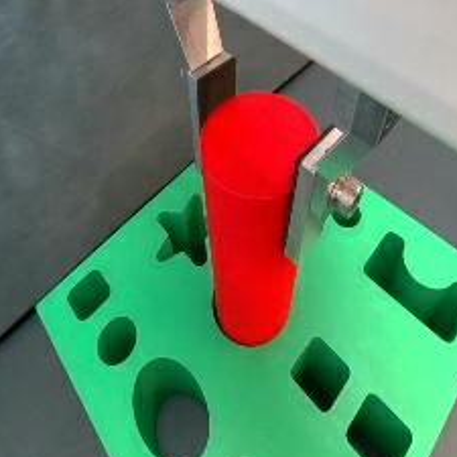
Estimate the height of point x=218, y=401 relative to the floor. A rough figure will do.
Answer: Measured up from the floor, point x=218, y=401 is at 49 mm.
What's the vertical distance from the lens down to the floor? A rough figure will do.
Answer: The lens's height over the floor is 230 mm.
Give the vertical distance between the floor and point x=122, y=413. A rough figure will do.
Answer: Relative to the floor, the height of point x=122, y=413 is 49 mm.
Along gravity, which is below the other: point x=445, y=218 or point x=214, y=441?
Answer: Of point x=445, y=218 and point x=214, y=441, point x=445, y=218 is lower.
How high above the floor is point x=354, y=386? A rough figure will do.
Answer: Measured up from the floor, point x=354, y=386 is at 49 mm.
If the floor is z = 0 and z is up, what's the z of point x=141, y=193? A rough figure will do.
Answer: Point x=141, y=193 is 16 mm above the floor.
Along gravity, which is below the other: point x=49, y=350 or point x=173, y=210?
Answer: The one that's lower is point x=49, y=350.
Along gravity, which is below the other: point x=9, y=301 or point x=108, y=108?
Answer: Of point x=9, y=301 and point x=108, y=108, point x=9, y=301 is lower.
